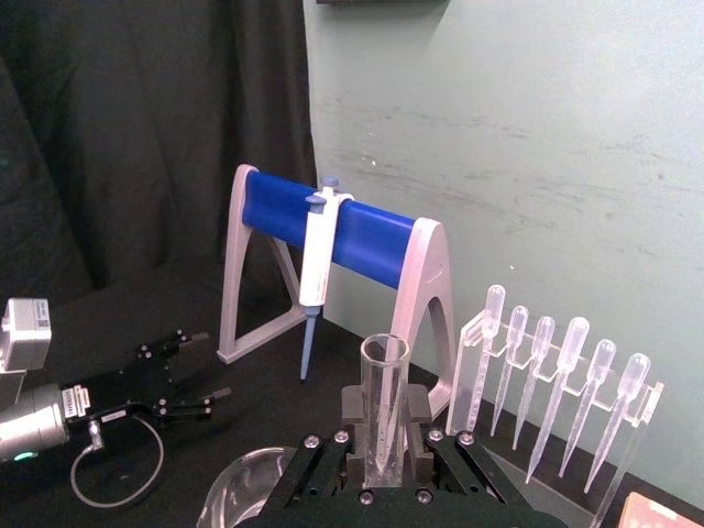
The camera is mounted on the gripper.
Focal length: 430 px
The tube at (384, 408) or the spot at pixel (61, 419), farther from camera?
the spot at pixel (61, 419)
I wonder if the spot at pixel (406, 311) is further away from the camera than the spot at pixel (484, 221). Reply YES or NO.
NO
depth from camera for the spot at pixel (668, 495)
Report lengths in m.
~0.45 m
